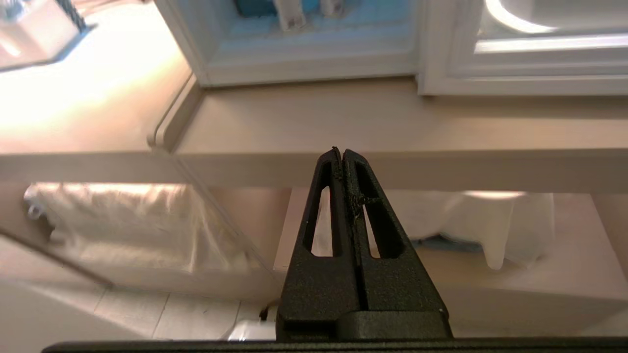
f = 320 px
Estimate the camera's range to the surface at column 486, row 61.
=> around 36.9 cm
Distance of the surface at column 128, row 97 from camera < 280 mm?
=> nope
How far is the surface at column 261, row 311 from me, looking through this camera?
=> around 117.1 cm
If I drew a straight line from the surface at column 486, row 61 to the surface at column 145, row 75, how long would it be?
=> around 60.2 cm
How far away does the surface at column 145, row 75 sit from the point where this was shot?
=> around 63.5 cm
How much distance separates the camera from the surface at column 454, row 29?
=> around 34.2 cm
